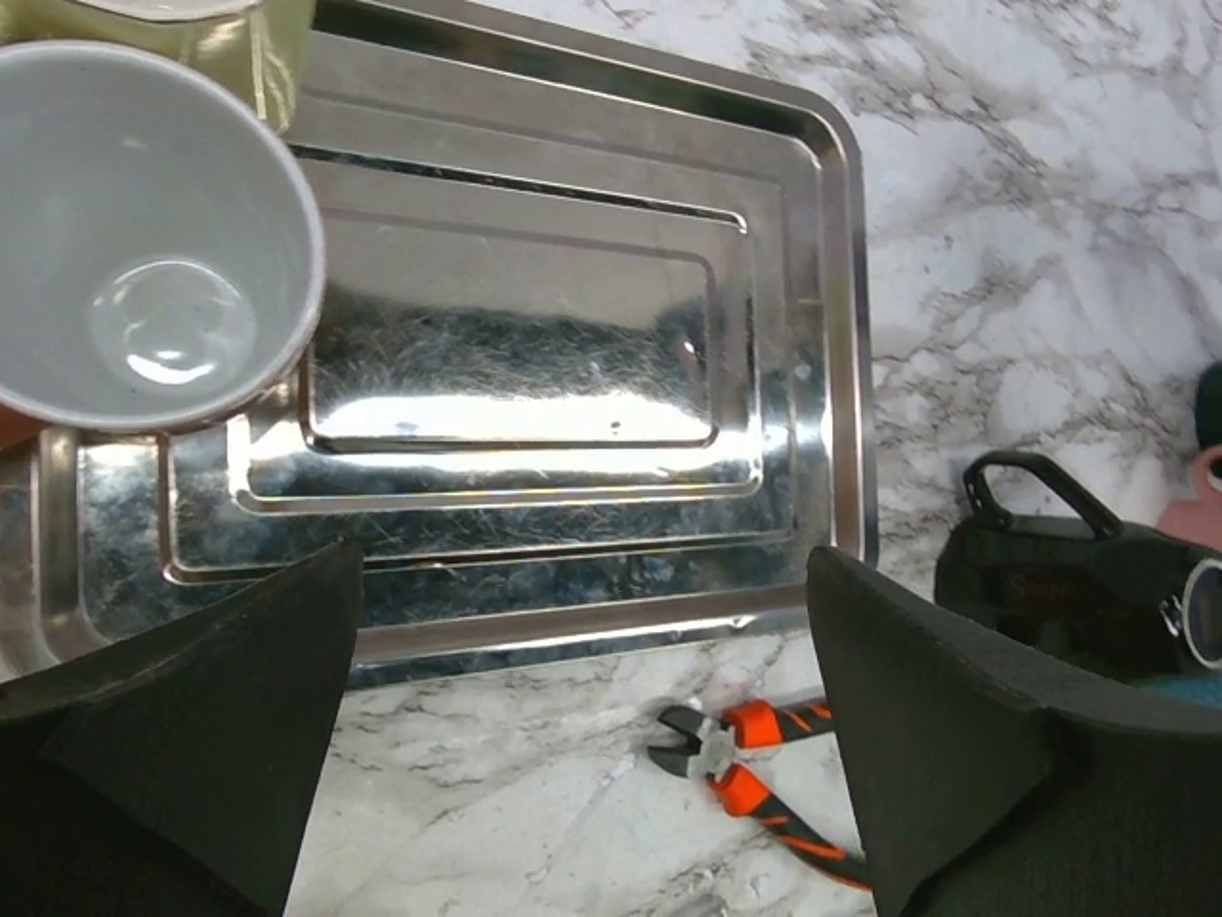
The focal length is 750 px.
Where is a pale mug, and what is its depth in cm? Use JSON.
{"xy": [144, 232], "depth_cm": 22.5}
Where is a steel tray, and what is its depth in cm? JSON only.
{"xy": [802, 383], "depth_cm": 36.6}
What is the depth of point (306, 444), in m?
0.267
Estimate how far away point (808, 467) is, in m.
0.366
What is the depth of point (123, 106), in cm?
15.8
